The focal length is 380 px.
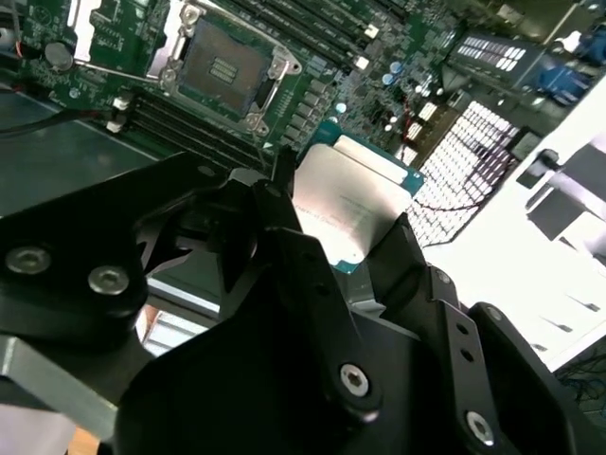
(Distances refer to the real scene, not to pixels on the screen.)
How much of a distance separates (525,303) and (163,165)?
457 mm

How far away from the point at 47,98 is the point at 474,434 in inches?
13.96

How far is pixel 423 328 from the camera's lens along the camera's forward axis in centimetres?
9.7

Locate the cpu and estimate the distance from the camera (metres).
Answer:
[351,194], 0.143 metres

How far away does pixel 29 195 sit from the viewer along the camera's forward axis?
0.724 feet

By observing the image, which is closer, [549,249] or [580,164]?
[580,164]

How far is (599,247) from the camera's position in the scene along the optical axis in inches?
15.07

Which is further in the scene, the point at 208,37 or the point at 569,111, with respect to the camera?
the point at 208,37

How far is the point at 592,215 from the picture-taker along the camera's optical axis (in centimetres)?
32.0

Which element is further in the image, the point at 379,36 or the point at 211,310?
the point at 379,36

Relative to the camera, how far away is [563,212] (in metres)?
0.33

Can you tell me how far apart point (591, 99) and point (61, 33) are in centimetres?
33.0

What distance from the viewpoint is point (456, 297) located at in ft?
0.37

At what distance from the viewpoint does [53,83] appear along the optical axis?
0.29 metres

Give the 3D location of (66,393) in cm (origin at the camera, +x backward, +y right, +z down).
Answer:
(-6.0, -3.8, 2.7)

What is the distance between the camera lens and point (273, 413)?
0.06 meters

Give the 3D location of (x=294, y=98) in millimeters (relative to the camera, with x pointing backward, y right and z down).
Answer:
(-292, -6, -99)

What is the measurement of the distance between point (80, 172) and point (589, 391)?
7.295 feet
